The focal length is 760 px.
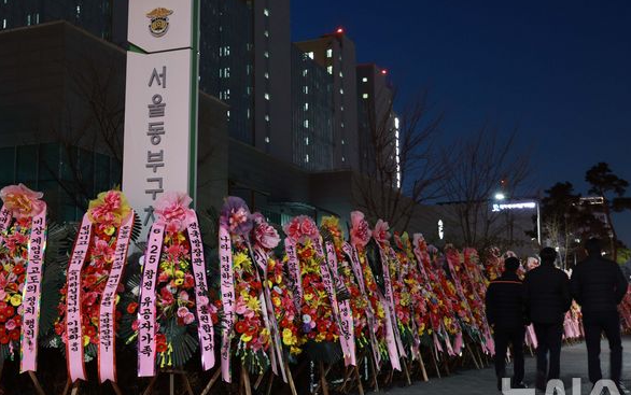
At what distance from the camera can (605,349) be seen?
2156 centimetres

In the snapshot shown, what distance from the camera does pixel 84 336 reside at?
8084mm

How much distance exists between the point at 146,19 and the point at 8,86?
73.2 ft

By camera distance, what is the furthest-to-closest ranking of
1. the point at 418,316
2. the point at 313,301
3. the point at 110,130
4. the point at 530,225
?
1. the point at 530,225
2. the point at 110,130
3. the point at 418,316
4. the point at 313,301

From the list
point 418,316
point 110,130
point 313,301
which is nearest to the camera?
point 313,301

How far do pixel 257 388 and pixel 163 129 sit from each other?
3.86m

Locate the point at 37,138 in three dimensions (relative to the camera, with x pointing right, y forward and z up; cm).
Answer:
(-1079, 2919, 230)

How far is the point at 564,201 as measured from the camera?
2259 inches

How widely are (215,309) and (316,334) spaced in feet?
5.41

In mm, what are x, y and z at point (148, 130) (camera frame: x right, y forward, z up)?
(-2341, 10560, 933)

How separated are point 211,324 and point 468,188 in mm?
22640

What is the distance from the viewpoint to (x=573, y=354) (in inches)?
711

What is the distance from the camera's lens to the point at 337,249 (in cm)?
1059

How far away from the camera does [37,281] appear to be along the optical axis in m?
8.41

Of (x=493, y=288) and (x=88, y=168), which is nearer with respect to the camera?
(x=493, y=288)

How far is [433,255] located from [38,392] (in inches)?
293

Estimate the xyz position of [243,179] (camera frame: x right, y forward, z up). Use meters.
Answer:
(-4.62, 48.85, 1.18)

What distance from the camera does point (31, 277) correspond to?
8436 millimetres

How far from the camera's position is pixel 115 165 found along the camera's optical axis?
31756 millimetres

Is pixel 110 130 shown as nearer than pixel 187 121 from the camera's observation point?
No

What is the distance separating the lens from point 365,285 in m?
10.8

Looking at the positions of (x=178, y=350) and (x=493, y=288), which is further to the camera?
(x=493, y=288)

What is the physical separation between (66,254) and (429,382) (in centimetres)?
592
